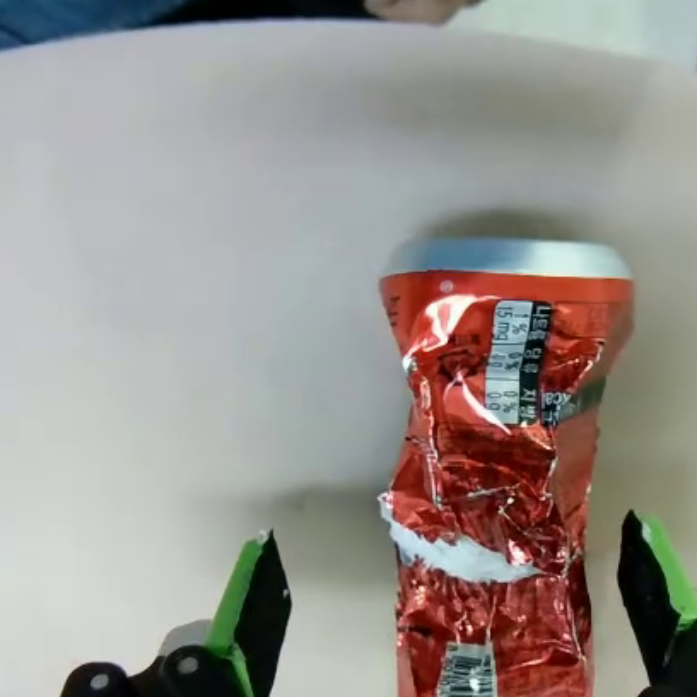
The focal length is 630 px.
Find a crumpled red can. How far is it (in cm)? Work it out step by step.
Pixel: (496, 540)
Edge pixels: (383, 492), (590, 493)
Span in pixels = sqrt((590 - 383)**2 + (493 - 492)**2) = 207 px
True span ~ 4.2 cm
Distance = focal length * true span / span in pixels = 630 * 4.2 / 207 = 12.8 cm
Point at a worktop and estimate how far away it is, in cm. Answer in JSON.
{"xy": [87, 282], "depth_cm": 15.3}
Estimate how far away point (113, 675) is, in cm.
9.4
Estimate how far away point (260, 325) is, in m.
0.155
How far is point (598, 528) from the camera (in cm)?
16.8
